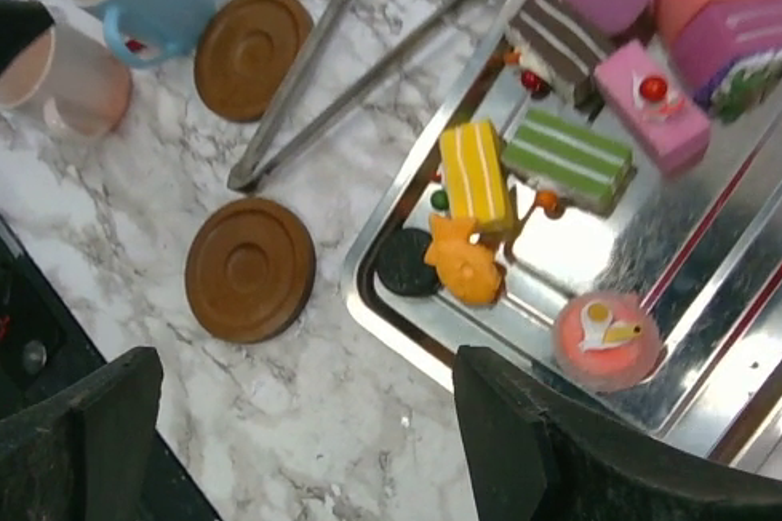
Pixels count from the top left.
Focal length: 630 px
Toward the steel tray @ <728, 248>, does the round pink cake @ <614, 368> need to move up or down in the image?
Up
Does the width of the round pink cake @ <614, 368> fall short of 3.8 cm?
No
